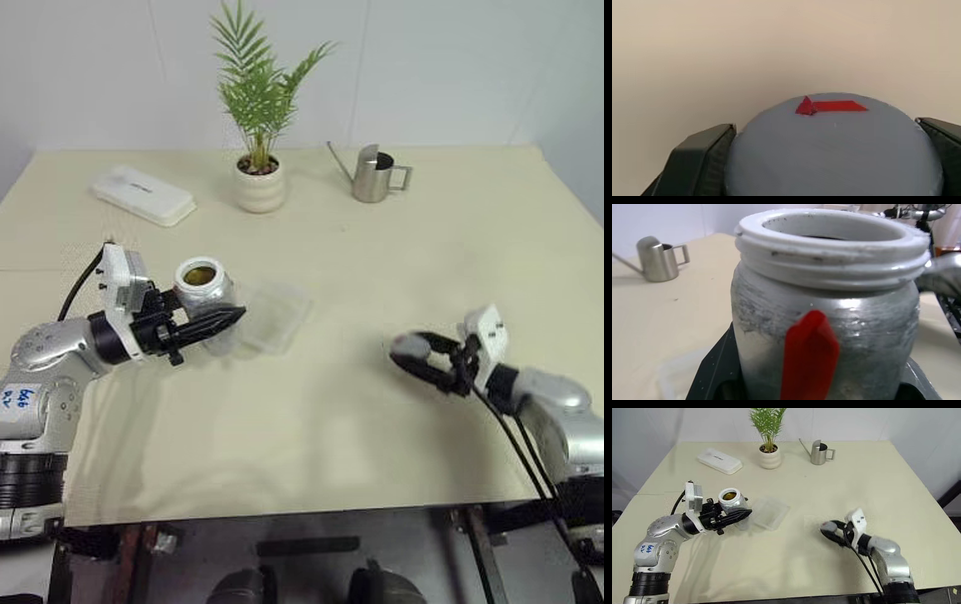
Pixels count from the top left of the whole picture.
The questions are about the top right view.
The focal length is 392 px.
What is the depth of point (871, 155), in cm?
8.1
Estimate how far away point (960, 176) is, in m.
0.075
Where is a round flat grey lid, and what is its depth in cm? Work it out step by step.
Pixel: (831, 174)
Opposite edges: (725, 182), (942, 182)
Apparent size = 942 − 725 = 217 px
Physical size ≈ 4.4 cm
Depth = focal length × physical size ÷ apparent size = 392 × 4.4 ÷ 217 = 7.9 cm
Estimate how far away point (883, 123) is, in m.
0.090
